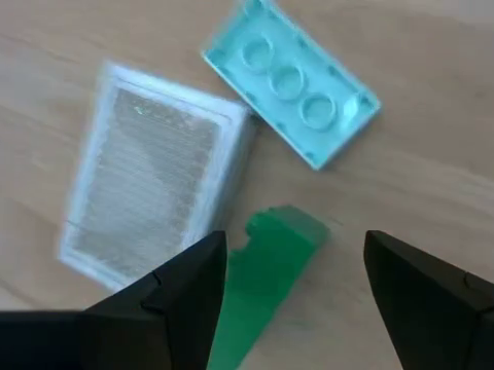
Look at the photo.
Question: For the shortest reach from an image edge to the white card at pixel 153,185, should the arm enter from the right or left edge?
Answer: left

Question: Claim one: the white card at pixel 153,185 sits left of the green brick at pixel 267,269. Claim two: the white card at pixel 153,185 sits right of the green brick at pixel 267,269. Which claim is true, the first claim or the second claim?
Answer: the first claim

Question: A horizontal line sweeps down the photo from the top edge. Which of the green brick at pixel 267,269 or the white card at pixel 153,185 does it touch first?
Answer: the white card

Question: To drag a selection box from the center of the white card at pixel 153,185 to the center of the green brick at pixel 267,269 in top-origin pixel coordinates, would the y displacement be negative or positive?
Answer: positive

